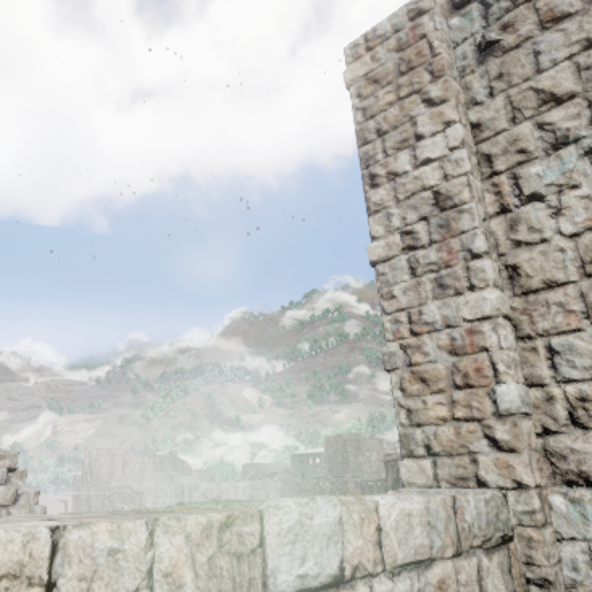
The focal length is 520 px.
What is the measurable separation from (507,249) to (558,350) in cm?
121

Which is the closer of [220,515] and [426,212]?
[220,515]

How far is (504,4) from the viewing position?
6684mm

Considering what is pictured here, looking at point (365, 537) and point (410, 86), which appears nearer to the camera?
point (365, 537)

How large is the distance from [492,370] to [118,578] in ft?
14.8

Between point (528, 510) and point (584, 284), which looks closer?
point (528, 510)

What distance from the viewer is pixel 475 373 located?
18.6 feet

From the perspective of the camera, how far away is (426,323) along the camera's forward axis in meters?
6.11

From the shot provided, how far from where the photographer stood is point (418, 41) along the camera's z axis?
692 centimetres

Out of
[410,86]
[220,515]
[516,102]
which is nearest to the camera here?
[220,515]

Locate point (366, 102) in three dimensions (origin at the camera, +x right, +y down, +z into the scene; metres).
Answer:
(0.88, -2.57, 7.24)

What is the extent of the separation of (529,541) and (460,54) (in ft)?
18.2

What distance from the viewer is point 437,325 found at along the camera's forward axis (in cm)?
602

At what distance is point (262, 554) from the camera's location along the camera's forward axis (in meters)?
2.55

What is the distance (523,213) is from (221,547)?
503 cm

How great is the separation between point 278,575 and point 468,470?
3.49 metres

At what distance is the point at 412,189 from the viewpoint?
655 centimetres

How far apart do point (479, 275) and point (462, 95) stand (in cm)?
236

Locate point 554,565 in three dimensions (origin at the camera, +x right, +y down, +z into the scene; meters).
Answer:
(2.27, 2.45, 5.01)

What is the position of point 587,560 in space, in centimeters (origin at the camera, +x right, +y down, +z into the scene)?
(258, 241, 507)

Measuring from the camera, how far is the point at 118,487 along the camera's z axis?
71942 mm

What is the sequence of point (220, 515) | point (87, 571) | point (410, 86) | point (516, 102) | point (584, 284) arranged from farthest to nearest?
point (410, 86) > point (516, 102) > point (584, 284) > point (220, 515) > point (87, 571)

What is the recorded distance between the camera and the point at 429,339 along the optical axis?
6043 millimetres
